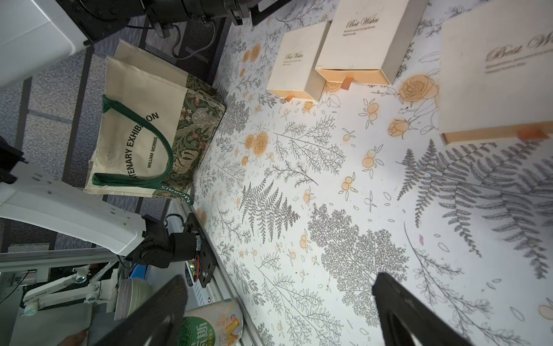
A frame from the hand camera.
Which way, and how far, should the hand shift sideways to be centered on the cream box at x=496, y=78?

15.0 cm right.

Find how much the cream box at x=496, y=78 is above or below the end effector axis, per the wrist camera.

8.4 cm up.

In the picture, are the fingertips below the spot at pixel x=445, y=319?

No.

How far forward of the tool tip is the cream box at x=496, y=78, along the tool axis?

8.7 cm.

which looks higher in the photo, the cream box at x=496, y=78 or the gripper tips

The cream box at x=496, y=78.

